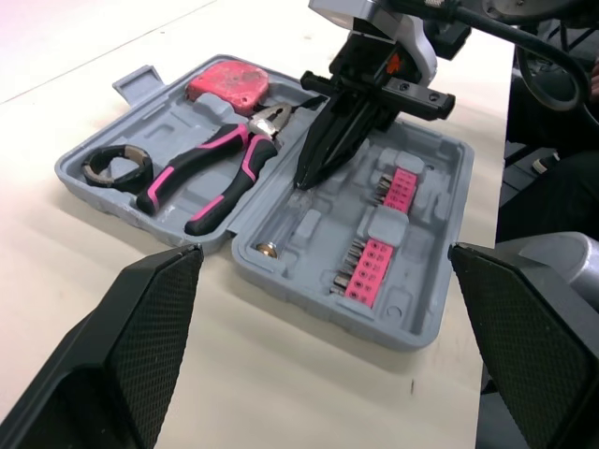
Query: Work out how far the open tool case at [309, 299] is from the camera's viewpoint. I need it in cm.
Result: 18.8
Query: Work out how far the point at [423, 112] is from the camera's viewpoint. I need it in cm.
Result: 21.9
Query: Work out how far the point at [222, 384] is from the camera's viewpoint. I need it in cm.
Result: 17.1
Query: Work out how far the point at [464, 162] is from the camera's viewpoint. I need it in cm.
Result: 28.6
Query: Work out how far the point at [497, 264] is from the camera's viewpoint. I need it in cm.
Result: 8.0
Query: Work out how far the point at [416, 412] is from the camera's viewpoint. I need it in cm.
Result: 17.3
